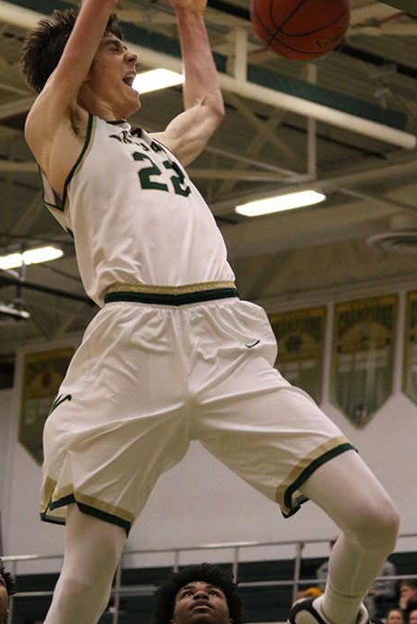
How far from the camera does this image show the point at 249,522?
828 inches

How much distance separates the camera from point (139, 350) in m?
4.43

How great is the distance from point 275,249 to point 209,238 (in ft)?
48.6

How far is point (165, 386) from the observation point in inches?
172

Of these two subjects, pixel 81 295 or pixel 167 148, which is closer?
pixel 167 148

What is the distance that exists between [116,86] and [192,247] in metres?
0.60

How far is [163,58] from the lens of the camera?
12.8m

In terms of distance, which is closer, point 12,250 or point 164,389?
point 164,389

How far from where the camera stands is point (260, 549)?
20.9m

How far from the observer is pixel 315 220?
18.4 metres

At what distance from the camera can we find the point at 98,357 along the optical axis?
4504 mm

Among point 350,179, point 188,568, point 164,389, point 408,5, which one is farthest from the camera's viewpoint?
point 350,179

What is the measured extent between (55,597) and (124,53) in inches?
65.8

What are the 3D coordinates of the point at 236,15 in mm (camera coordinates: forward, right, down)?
(13855, 250, -2674)

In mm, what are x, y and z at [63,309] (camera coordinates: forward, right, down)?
(22559, -2121, -33)

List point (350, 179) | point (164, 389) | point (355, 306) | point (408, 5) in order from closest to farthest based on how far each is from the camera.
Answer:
point (164, 389), point (408, 5), point (350, 179), point (355, 306)

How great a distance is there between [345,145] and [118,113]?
13.5m

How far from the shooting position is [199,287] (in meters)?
4.52

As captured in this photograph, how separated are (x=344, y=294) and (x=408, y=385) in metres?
1.76

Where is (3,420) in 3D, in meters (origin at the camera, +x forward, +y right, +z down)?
(24.52, -3.26, 1.73)

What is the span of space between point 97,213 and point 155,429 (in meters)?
0.70

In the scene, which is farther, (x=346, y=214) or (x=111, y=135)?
(x=346, y=214)

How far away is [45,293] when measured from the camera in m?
22.1
